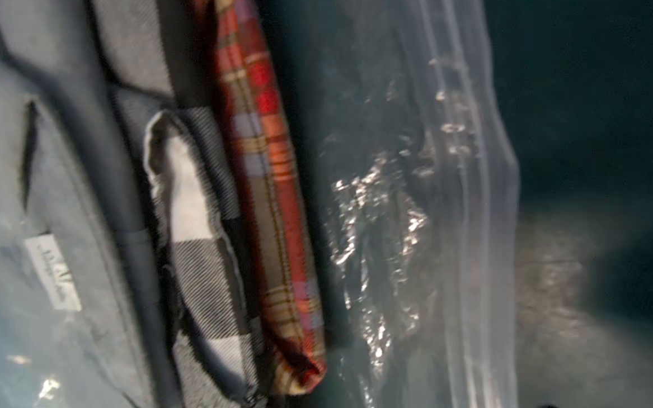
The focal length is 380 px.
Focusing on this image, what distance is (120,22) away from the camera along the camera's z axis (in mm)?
142

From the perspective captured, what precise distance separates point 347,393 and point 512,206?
122 mm

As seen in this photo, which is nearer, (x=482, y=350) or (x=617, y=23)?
(x=617, y=23)

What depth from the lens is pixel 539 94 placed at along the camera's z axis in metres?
0.103

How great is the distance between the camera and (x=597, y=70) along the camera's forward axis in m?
0.092

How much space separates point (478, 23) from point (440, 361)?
0.376ft

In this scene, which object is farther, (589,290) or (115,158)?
(115,158)

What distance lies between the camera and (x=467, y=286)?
0.129 meters

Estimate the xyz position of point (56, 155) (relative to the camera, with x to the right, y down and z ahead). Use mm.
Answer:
(-94, -15, 153)

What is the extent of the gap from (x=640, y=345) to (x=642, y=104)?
0.065 meters

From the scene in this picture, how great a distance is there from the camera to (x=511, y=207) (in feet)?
0.372

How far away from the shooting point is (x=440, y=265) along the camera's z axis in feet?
0.440

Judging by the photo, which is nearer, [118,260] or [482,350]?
[482,350]

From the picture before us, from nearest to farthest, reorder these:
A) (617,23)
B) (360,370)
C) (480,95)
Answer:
(617,23), (480,95), (360,370)

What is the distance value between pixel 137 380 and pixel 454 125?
6.22 inches

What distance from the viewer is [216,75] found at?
0.488ft

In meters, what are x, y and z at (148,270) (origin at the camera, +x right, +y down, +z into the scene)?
(-0.070, 0.026, 0.165)

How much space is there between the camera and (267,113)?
14.5 centimetres

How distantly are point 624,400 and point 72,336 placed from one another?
241 millimetres

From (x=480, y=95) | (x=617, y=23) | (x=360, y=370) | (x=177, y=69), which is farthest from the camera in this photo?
(x=360, y=370)

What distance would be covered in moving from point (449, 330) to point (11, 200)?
0.640 ft

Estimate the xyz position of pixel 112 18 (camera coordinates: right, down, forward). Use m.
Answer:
(-0.069, -0.057, 0.144)

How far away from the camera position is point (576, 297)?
10.5 cm
